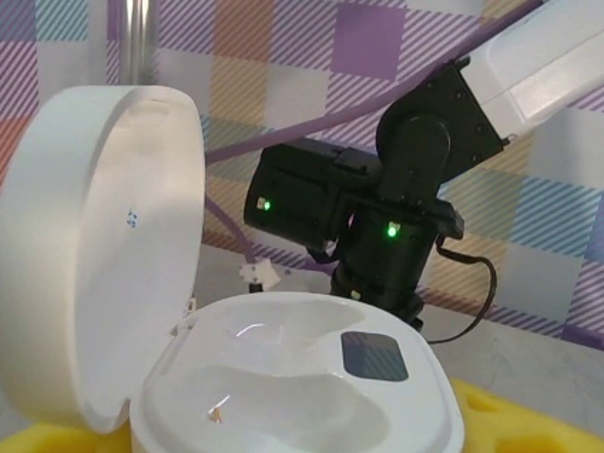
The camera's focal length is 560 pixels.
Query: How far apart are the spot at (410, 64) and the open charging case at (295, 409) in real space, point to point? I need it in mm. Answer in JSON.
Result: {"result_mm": 680}
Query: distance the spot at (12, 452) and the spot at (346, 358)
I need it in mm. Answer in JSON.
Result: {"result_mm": 42}
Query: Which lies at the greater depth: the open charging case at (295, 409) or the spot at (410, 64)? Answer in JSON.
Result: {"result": "spot at (410, 64)"}
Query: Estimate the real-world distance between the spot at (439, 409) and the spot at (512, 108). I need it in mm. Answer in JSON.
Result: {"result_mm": 280}
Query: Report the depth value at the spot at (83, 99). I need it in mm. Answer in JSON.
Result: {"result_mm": 61}
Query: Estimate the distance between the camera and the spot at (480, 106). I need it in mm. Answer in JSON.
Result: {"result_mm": 313}
